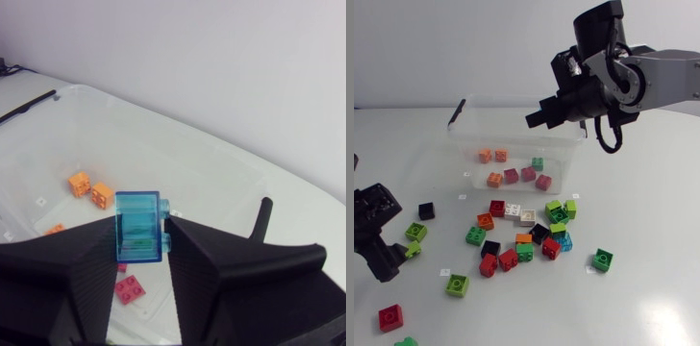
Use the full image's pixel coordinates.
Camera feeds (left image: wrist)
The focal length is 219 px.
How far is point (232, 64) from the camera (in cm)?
42.4
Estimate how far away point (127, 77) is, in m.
0.572
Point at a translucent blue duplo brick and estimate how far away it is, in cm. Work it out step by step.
Location: (139, 221)
Opposite edges: (141, 191), (143, 263)
Size in the image = sqrt((143 - 141)**2 + (263 - 191)**2) = 72 px
Actual size ~ 3.3 cm
Depth = focal length * actual size / size in the image = 219 * 3.3 / 72 = 10.0 cm
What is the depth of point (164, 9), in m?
0.410
